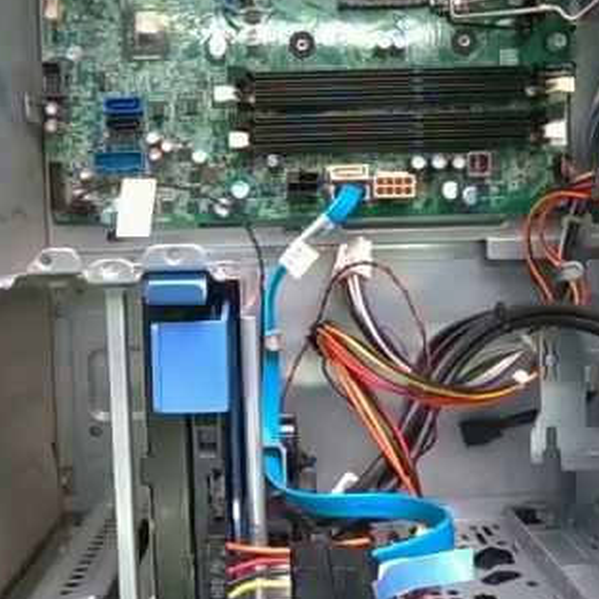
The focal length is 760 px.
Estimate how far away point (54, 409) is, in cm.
36.1
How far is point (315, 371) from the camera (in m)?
0.369
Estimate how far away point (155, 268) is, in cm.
21.3
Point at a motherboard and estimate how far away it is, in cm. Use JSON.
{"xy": [296, 6], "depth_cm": 34.8}
